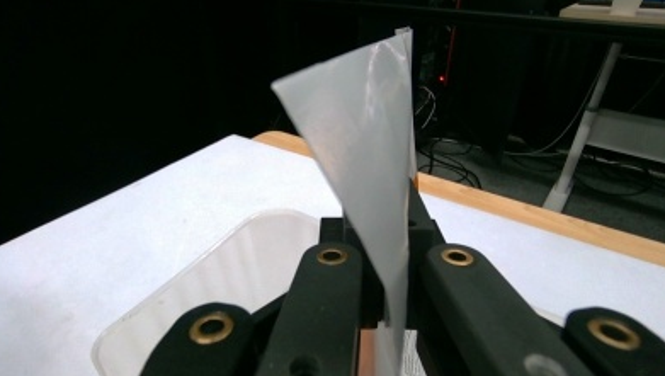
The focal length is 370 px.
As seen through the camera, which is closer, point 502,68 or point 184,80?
point 184,80

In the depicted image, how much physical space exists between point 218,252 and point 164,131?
41.66 inches

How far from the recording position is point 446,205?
0.396m

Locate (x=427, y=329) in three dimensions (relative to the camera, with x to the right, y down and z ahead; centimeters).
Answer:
(1.9, 2.9, 7.5)

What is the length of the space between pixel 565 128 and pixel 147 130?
170.0 centimetres

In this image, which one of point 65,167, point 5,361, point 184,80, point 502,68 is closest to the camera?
point 5,361

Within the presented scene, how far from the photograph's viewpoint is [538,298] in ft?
0.948

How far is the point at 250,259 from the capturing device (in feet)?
0.778

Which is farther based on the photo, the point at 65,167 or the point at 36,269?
the point at 65,167

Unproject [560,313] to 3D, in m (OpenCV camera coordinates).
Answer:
(0.174, 0.096, 0.277)

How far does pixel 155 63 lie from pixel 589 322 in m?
1.205

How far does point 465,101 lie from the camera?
71.29 inches

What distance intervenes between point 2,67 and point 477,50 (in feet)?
5.322

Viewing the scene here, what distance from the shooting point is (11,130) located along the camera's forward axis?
0.821 m

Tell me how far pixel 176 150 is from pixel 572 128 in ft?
5.335

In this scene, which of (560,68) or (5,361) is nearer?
(5,361)

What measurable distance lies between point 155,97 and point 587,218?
158.2 cm

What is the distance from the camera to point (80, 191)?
98.8cm

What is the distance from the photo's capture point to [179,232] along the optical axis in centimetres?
37.1

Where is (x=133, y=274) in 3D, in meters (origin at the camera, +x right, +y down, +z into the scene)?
(-0.173, 0.075, 0.325)

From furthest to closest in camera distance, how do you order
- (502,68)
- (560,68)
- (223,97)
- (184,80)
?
(560,68) > (502,68) > (223,97) > (184,80)

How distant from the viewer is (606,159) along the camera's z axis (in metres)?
1.704

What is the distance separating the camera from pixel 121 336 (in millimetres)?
175
